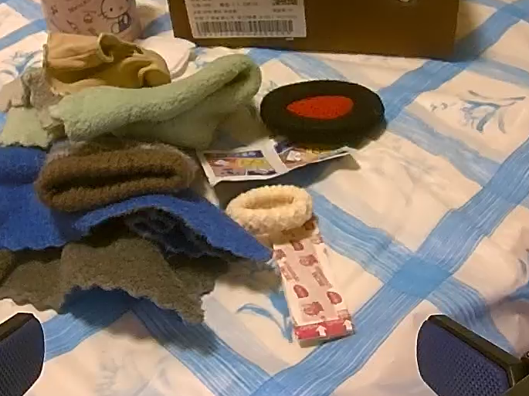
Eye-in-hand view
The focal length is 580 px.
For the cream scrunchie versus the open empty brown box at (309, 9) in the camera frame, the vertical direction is down.
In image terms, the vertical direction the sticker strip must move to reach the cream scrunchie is up.
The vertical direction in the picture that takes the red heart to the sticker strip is down.
